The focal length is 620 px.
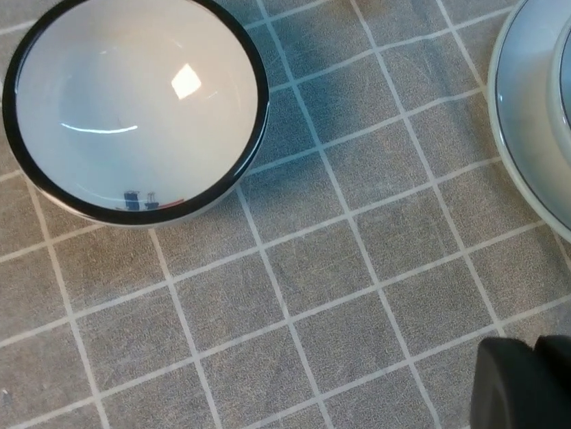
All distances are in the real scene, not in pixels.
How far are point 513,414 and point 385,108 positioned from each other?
0.843 feet

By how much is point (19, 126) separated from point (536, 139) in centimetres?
24.4

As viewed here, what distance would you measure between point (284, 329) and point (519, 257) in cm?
12.6

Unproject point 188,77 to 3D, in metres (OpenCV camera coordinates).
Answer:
(-0.046, -0.065, 0.298)

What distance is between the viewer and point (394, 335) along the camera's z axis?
0.30 meters

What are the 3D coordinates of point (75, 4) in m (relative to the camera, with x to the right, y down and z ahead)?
(-0.093, -0.093, 0.277)

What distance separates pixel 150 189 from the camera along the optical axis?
276mm

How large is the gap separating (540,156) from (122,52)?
21.0 centimetres

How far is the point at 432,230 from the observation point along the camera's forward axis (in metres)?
0.32

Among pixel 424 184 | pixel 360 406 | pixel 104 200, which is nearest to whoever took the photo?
pixel 104 200

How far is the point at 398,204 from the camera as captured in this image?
0.32 m

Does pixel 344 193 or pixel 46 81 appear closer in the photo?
pixel 46 81

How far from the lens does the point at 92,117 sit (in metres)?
0.29

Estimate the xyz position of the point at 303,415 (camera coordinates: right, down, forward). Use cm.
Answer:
(0.8, 9.5, 29.0)

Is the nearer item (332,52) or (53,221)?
(53,221)

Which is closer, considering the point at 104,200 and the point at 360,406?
the point at 104,200

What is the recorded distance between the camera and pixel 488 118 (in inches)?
13.15

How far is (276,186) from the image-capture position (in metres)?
0.32

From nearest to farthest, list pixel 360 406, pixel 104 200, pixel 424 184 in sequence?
pixel 104 200, pixel 360 406, pixel 424 184

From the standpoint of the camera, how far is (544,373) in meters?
0.10

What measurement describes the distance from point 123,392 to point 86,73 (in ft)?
0.49

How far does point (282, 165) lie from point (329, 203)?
0.102 feet

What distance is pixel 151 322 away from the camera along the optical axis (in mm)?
297
